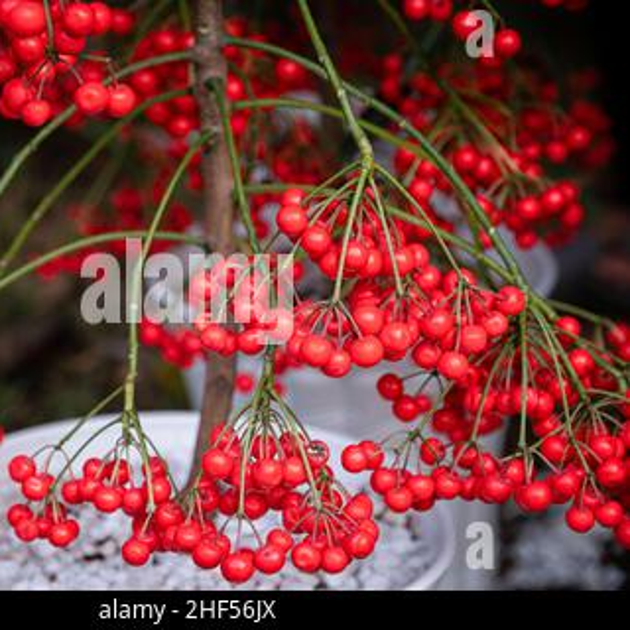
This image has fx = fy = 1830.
Say which is more distant from the camera: the green stem located at (x=38, y=264) or the white planter located at (x=180, y=443).
Answer: white planter
The cluster of red berries located at (x=209, y=508) — how long is it, in cm? Digits only.
Answer: 8.1
